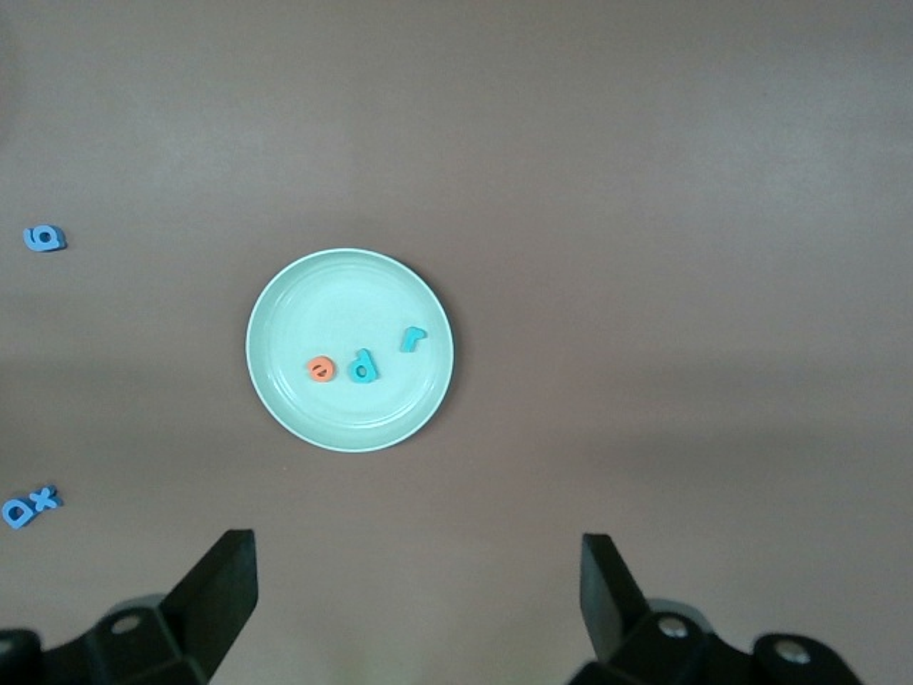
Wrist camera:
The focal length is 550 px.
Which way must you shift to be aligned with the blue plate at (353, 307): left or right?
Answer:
Left.
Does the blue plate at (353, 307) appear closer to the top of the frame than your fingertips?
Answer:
Yes.
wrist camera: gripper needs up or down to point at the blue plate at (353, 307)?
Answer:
Up.
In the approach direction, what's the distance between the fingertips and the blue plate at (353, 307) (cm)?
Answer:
38.4 centimetres.
